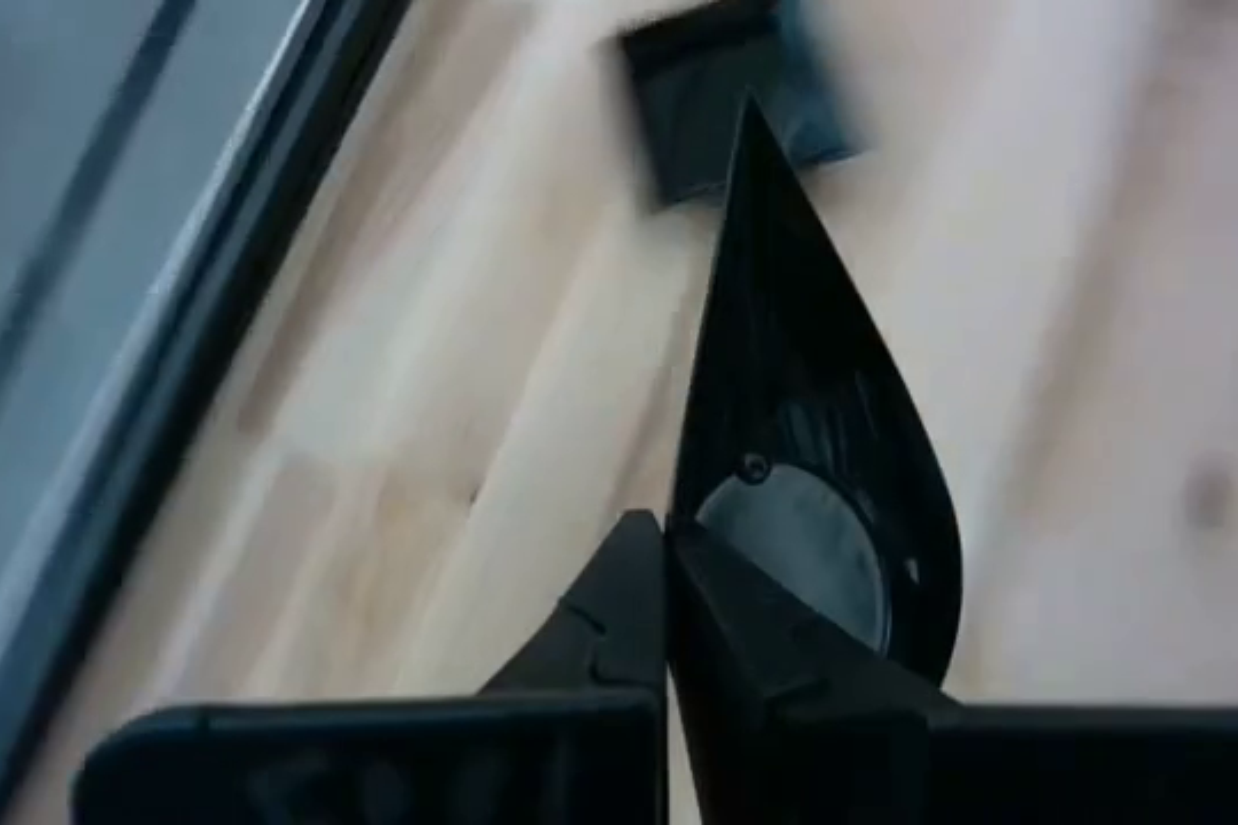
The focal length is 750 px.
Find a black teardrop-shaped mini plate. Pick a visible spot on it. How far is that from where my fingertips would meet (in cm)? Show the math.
Where the fingertips would meet: at (673, 548), depth ≈ 11.0 cm
Black teardrop-shaped mini plate: at (810, 482), depth ≈ 11.2 cm
Forward = object depth - fingertip depth = 11.2 - 11.0 = 0.2 cm
Right of the fingertips ≈ 2.1 cm
Down from the fingertips ≈ -1.0 cm
Straight-line distance = sqrt(forward^2 + right^2 + down^2) = sqrt(0.2^2 + 2.1^2 + (-1.0)^2) = 2.3 cm
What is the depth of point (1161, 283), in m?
0.196
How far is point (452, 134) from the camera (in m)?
0.240
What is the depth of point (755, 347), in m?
0.107
